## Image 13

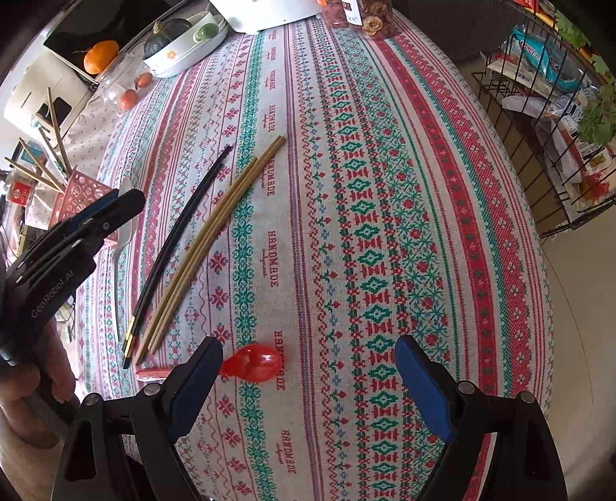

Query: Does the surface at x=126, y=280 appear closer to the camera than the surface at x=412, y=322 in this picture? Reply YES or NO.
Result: NO
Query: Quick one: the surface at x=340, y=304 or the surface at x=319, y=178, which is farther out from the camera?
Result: the surface at x=319, y=178
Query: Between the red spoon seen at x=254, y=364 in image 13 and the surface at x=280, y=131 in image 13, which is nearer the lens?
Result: the red spoon seen at x=254, y=364 in image 13
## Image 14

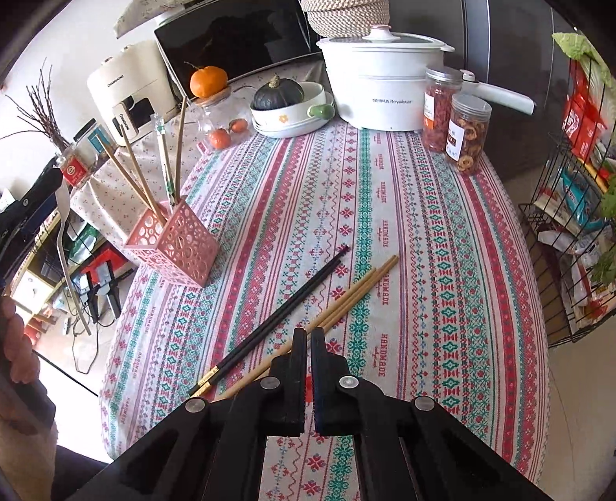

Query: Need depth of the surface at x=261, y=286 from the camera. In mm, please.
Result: 276 mm
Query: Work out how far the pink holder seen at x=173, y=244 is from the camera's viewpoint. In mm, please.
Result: 239 mm
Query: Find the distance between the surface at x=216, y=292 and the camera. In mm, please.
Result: 286 mm
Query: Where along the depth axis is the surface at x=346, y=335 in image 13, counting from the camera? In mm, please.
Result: 140 mm
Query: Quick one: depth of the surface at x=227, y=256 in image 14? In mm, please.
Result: 313 mm
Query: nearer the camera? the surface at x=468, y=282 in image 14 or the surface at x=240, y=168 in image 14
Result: the surface at x=468, y=282 in image 14
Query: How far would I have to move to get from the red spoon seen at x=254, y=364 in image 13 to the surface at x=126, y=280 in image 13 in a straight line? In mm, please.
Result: 196 mm
